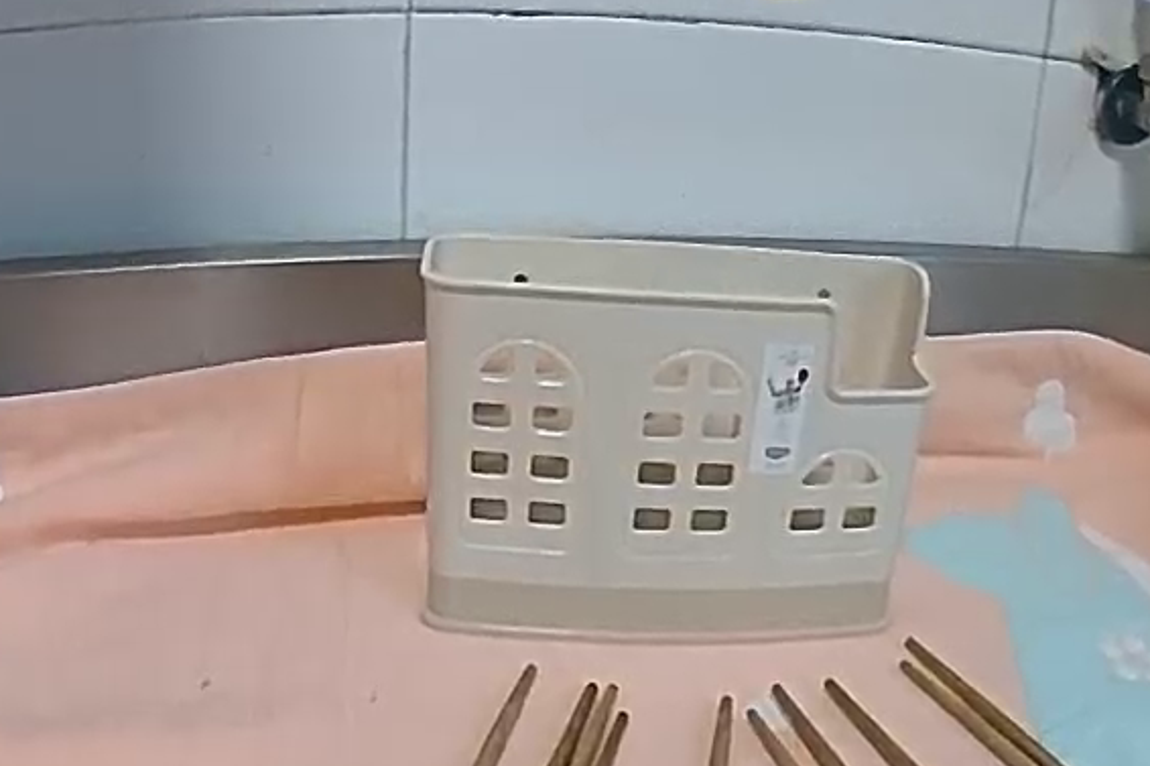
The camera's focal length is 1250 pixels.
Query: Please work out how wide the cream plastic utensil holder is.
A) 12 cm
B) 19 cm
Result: B
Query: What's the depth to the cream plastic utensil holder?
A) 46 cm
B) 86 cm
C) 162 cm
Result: A
